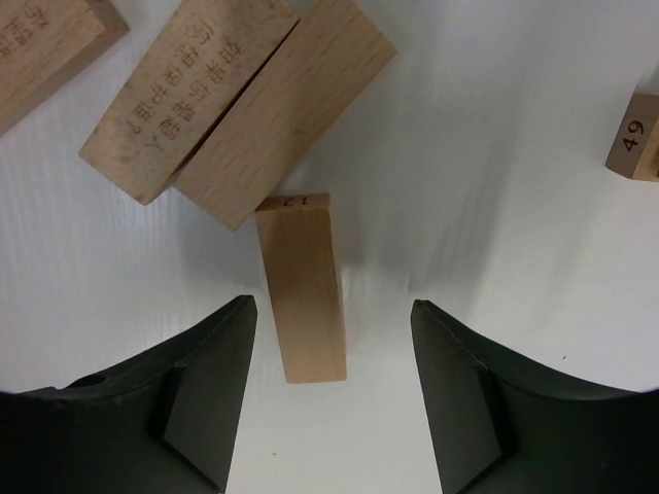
Operator: In a mirror-image copy of this picture, where would the wood block at (293, 223) be relative to the light-tan rectangular wooden block at (634, 151): right or left?
a: right b: left
Robot: a
Operator: Reading the image from left to right, which do you come to first, the wood block at (293, 223) or the light-tan rectangular wooden block at (634, 151)?
a: the wood block b: the light-tan rectangular wooden block
Robot: a
